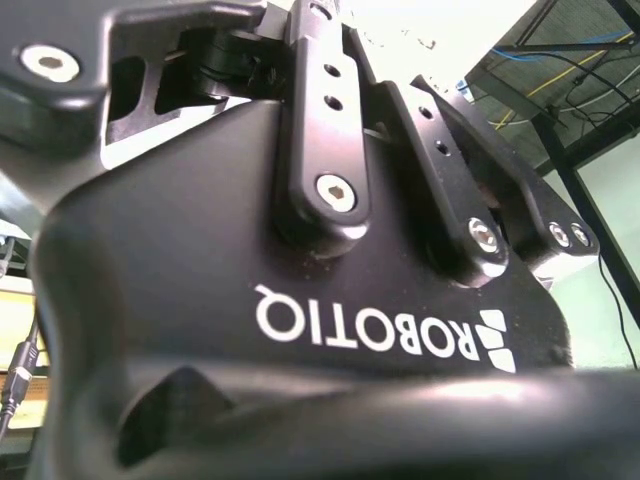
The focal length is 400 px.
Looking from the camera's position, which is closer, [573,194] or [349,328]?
[349,328]

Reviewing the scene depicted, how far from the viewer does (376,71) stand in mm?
119

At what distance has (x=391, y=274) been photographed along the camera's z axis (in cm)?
7.8

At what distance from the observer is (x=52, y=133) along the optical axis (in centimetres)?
6.7

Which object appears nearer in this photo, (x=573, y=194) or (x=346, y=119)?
(x=346, y=119)

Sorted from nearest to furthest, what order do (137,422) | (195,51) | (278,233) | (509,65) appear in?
(137,422), (278,233), (195,51), (509,65)

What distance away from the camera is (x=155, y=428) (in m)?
0.050

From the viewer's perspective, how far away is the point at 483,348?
3.03 inches

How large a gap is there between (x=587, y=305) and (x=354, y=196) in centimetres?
159.3

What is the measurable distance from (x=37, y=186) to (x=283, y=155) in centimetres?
4.7

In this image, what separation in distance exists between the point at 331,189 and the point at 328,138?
0.015 m

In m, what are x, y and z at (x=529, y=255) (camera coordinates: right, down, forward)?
(0.057, 0.005, 0.106)

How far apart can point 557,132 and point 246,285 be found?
4.906 ft

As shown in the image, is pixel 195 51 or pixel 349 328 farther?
pixel 195 51

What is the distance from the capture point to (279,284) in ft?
0.216

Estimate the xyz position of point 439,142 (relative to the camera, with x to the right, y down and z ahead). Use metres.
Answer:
(0.032, -0.025, 0.103)

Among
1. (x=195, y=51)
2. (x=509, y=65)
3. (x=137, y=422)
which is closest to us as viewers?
(x=137, y=422)

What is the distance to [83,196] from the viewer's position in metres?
0.062

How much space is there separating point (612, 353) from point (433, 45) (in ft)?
4.708

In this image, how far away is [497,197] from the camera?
0.119 metres

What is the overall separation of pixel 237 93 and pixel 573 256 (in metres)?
0.107

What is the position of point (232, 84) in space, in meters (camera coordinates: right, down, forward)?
(-0.026, -0.047, 0.122)

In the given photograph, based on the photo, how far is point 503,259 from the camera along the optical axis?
0.084 m
